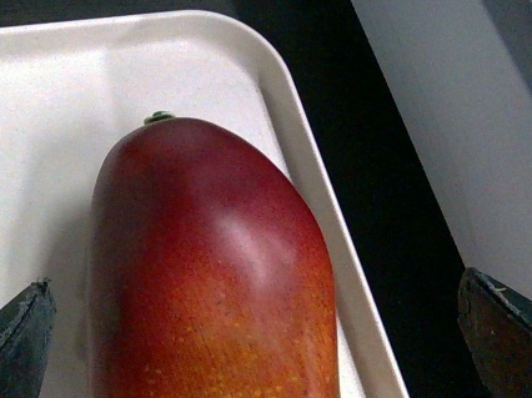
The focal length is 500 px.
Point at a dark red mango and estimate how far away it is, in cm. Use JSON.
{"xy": [216, 300], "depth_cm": 10.2}
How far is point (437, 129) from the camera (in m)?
0.163
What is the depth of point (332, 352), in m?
0.112
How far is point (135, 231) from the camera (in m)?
0.109
